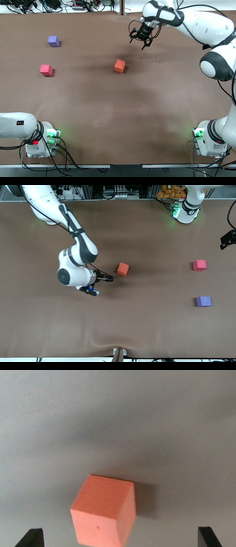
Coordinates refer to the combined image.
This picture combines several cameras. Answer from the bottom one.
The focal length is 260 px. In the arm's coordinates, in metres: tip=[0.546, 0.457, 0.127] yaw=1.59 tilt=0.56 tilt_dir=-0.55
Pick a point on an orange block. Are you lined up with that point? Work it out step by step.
Orange block: at (105, 513)
Going straight down, the gripper lands at: (168, 425)
Offset right in the picture ≈ -0.054 m
Offset up in the picture ≈ -0.092 m
Picture right, in the arm's axes = (cos(yaw), sin(yaw)) = (cos(1.59), sin(1.59)) = (-0.019, 1.000)
Picture up, in the arm's axes = (-sin(yaw), cos(yaw)) = (-1.000, -0.019)
Move = offset right × picture right + offset up × picture up = -0.054 × (-0.019, 1.000) + (-0.092) × (-1.000, -0.019) = (0.093, -0.052) m
Target = tip + move = (0.546, 0.457) + (0.093, -0.052) = (0.639, 0.405) m
Distance to move = √(0.093² + (-0.052)²) = 0.107 m
Lined up (within 0.02 m)? 0.107 ≥ 0.02, so no
